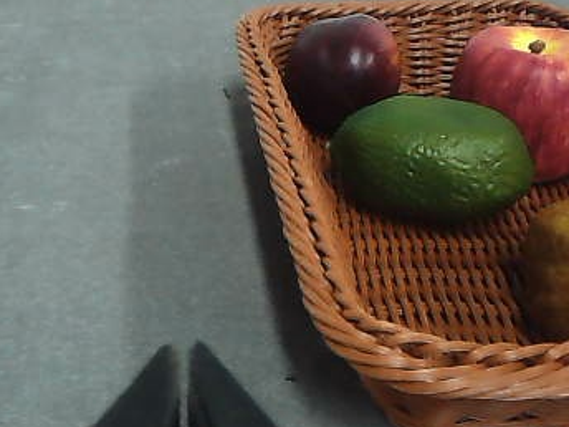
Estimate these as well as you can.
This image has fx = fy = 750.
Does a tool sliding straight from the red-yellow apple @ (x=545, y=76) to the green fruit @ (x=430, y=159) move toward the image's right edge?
no
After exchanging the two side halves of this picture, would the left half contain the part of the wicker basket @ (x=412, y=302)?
yes
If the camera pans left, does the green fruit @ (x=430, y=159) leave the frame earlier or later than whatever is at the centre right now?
earlier
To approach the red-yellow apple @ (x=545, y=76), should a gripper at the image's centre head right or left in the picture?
right
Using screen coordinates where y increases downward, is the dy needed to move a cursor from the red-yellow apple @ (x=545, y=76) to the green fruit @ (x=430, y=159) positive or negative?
positive
